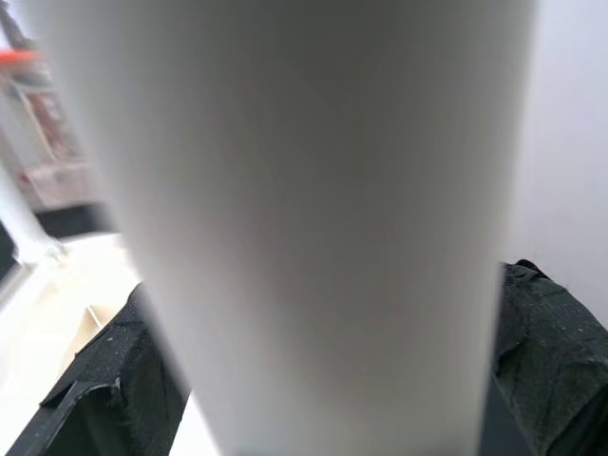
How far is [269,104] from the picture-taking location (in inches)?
1.82

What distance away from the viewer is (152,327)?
0.231 ft

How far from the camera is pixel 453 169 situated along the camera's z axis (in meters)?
0.078

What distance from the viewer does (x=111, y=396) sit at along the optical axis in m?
0.060

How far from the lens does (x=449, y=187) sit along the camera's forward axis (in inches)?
2.97

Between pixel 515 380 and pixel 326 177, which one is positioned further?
pixel 515 380

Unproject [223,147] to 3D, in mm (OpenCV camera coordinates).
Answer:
(-10, -10, 49)

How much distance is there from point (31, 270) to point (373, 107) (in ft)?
1.909

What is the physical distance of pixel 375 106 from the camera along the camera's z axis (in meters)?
0.047

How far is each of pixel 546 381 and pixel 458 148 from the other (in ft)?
0.159

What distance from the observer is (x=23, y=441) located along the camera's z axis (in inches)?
2.18

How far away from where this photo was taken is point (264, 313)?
0.060m

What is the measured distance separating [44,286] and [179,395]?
511 mm

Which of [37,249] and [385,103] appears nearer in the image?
[385,103]

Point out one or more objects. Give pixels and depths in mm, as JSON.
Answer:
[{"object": "leg", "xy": [313, 209], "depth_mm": 51}]

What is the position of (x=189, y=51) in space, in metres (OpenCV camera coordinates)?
(-0.014, -0.020, 0.045)
